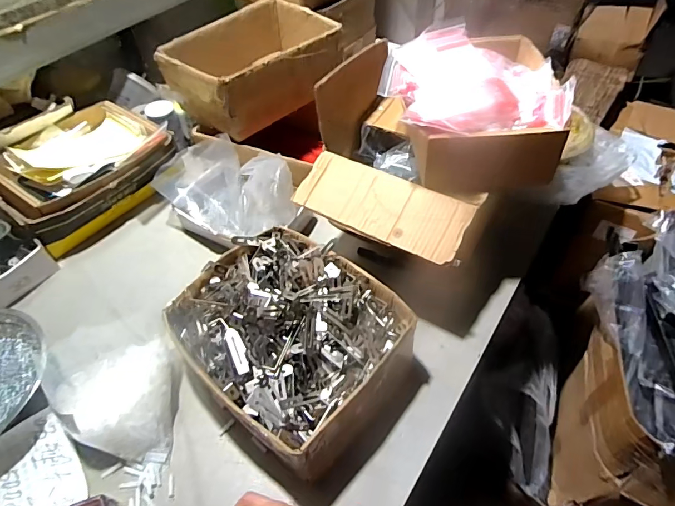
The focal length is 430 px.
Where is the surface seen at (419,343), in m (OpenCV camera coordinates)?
(0.140, 0.154, 0.733)

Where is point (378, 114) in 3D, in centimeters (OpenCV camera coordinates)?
(7.9, -26.8, 83.6)

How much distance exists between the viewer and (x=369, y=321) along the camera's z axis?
2.115 ft

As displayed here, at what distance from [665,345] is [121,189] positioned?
1.03 meters

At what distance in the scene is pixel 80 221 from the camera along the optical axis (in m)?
0.84

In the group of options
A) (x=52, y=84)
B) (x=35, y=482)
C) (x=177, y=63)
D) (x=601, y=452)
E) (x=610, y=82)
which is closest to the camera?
(x=35, y=482)

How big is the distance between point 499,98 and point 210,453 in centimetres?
65.8

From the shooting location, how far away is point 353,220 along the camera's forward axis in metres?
0.71

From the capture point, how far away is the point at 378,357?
0.61 meters

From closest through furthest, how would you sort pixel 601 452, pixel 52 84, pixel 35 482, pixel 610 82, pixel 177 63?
pixel 35 482
pixel 601 452
pixel 177 63
pixel 52 84
pixel 610 82

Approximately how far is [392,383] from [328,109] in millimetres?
459

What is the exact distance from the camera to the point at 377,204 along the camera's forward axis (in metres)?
0.71

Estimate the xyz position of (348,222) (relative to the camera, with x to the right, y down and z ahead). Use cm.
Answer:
(1.7, -5.1, 70.8)

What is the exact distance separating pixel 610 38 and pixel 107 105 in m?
2.21

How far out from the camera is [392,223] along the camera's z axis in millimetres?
690

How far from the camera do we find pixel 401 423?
0.65 meters

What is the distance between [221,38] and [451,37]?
520mm

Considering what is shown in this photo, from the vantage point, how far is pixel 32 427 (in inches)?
24.90

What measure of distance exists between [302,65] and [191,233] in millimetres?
419

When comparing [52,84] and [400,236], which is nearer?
[400,236]

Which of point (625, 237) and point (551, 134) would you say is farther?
point (625, 237)

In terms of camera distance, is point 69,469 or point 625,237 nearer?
point 69,469

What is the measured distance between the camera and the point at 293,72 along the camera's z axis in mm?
886
